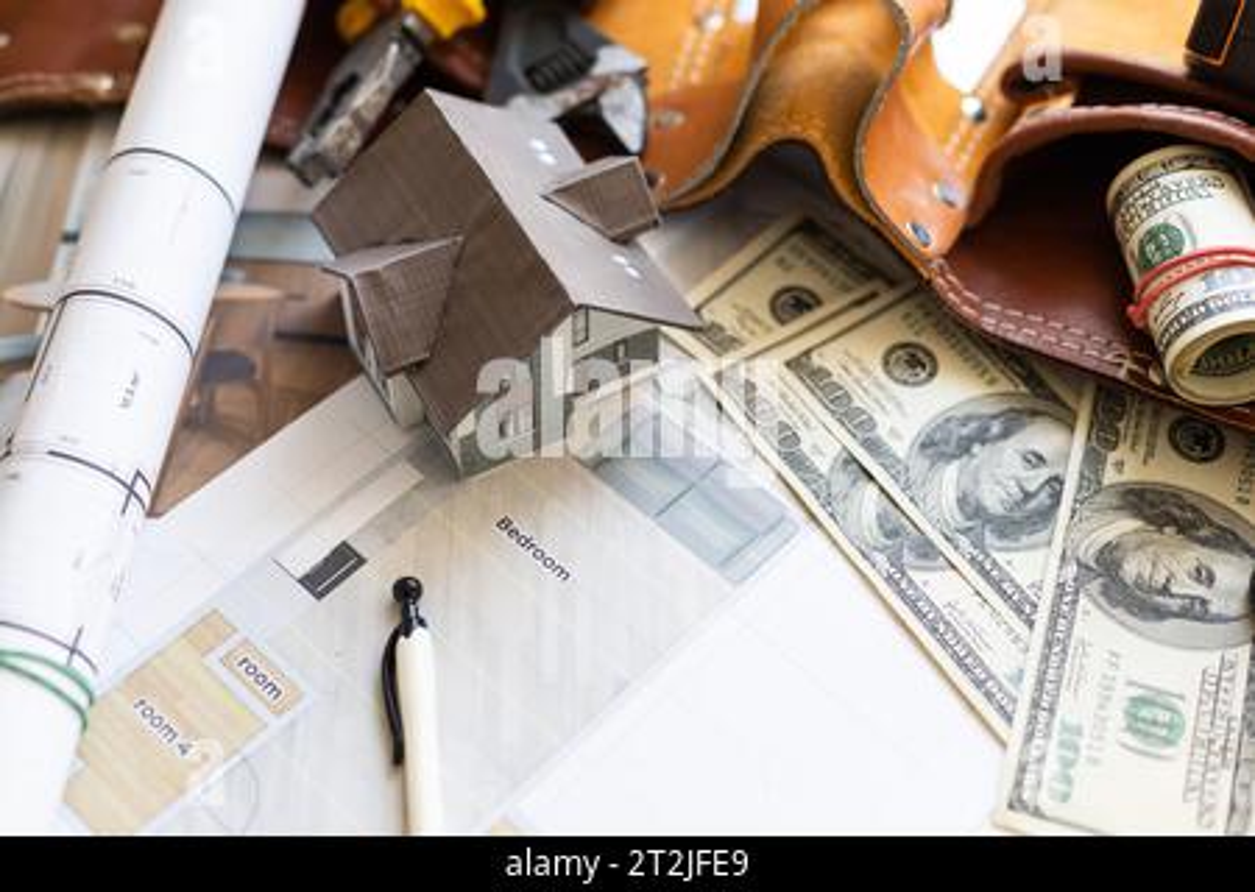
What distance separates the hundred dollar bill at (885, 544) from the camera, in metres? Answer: 0.635 m
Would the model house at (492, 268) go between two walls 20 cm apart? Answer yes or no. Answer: yes
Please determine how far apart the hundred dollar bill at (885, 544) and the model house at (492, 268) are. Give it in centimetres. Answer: 14.1 cm
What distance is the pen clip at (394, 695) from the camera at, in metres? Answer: 0.595 m
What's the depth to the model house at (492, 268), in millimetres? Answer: 601 mm
